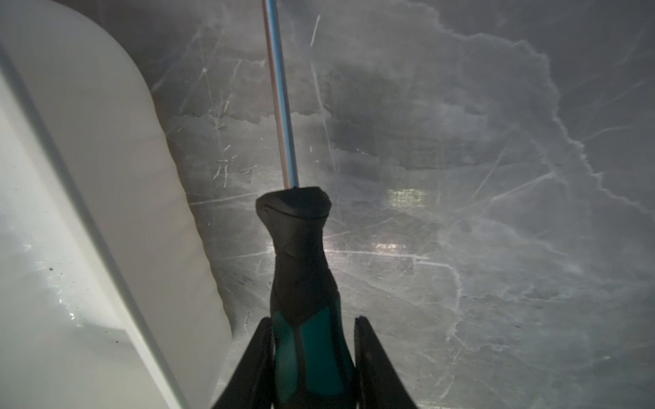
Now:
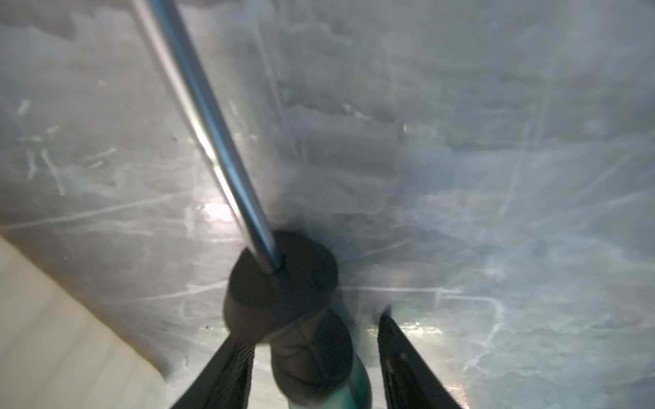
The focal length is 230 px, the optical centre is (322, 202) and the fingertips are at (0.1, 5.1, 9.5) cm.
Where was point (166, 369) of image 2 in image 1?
[233, 325]
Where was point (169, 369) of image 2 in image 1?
[235, 326]
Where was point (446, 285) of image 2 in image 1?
[417, 252]
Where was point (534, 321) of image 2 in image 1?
[483, 288]
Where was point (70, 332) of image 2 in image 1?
[203, 268]
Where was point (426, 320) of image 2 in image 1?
[410, 283]
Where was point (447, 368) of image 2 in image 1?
[434, 338]
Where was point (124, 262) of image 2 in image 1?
[238, 228]
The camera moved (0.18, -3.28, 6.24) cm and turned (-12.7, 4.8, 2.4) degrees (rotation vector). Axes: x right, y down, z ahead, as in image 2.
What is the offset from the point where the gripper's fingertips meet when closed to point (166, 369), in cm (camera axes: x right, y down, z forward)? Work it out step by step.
In image 1: (233, 325)
Lens distortion: small
Without the rotation = (233, 325) rotated by (12.7, -4.8, -2.4) degrees = (223, 272)
Parallax in y = 272 − 369 = -97 px
Pixels from centre = 272 − 202 = 70 px
Depth = (focal length × move down − pixels from centre × move ahead) / parallax = (230 × (-3.28) − 70 × 6.24) / (-97) = (-754.4 − 436.8) / (-97) = -1191.2 / (-97) = 12.3 cm
Right of the camera ≈ -8.3 cm
Down from the camera ≈ 8.4 cm
Offset = (right, down, depth) − fingertips = (-8.3, 8.4, 12.3) − (0.1, 5.1, 9.5) = (-8.4, 3.3, 2.8) cm
Would closing now pinch that exact spot? no
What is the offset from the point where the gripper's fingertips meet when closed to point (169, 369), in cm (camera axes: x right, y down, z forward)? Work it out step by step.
In image 1: (235, 326)
Lens distortion: small
Without the rotation = (235, 326) rotated by (12.7, -4.8, -2.4) degrees = (225, 273)
Parallax in y = 273 − 369 = -96 px
Pixels from centre = 273 − 202 = 71 px
Depth = (focal length × move down − pixels from centre × move ahead) / parallax = (230 × (-3.28) − 71 × 6.24) / (-96) = (-754.4 − 443.04) / (-96) = -1197.44 / (-96) = 12.5 cm
Right of the camera ≈ -8.3 cm
Down from the camera ≈ 8.5 cm
Offset = (right, down, depth) − fingertips = (-8.3, 8.5, 12.5) − (0.1, 5.1, 9.5) = (-8.4, 3.4, 3.0) cm
Would closing now pinch that exact spot? no
